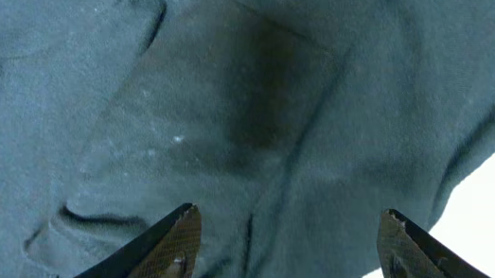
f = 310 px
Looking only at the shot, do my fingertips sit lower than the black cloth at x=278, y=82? Yes.
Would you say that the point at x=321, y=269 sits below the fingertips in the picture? Yes.
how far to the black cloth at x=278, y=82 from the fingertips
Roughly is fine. About 2 in straight-line.
